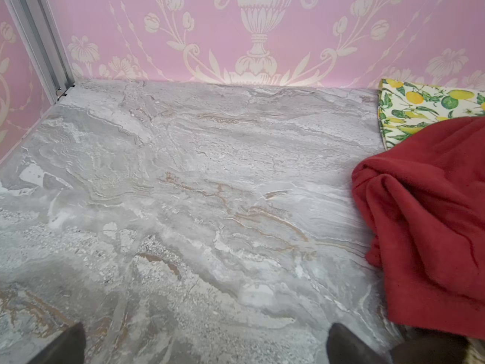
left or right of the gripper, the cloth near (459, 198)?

Right.

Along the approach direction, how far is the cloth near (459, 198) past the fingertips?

9.1 centimeters.

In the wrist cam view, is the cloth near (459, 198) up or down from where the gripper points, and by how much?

Up 0.8 centimeters.

